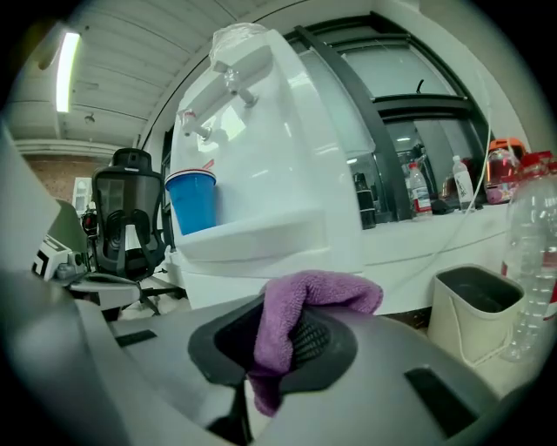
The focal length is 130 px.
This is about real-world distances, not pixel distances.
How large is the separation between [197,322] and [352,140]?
36.18 inches

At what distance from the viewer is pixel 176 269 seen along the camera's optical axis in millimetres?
912

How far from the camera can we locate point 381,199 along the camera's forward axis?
23.40 inches

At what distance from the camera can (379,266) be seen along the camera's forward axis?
339 mm

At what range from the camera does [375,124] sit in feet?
1.580

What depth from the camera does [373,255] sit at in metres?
0.347

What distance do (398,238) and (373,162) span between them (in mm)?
509

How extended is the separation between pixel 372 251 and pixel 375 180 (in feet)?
1.609

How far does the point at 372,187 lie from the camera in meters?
0.628

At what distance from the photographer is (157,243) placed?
2.465ft

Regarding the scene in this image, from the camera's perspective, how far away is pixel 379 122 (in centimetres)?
46.7

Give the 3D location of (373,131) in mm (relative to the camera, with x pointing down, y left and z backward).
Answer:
(-491, -484, -497)

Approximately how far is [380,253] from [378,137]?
575mm

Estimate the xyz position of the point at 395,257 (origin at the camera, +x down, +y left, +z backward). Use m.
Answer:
(0.091, -0.352, -0.316)

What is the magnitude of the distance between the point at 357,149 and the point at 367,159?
0.273ft

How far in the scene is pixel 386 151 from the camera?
1.539 feet

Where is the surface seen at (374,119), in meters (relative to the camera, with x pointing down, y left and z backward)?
(-0.557, -0.496, -0.479)
